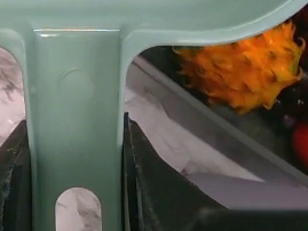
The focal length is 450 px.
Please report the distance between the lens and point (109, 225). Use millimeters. About 124 millimeters.
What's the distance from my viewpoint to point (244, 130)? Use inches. About 18.0 inches.
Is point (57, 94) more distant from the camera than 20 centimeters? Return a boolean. False
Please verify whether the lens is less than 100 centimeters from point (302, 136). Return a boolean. True
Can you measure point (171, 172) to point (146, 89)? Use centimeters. About 33.2 centimeters.
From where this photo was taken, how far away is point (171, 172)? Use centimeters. About 10.2 centimeters.
